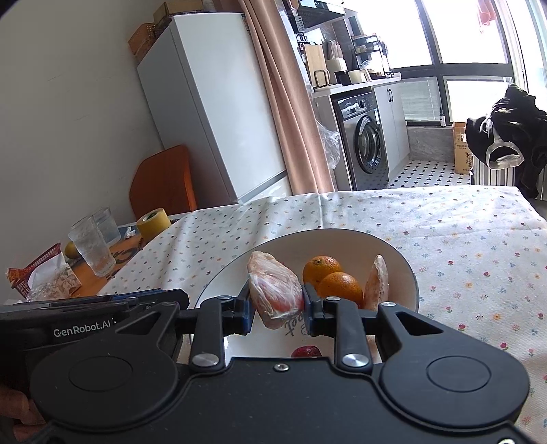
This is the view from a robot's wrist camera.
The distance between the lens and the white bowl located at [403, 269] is 8.0 in.
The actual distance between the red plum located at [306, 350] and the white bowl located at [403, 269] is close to 4.3 in.
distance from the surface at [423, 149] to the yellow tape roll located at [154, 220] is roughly 103.6 in
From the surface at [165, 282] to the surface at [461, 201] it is 18.2 in.
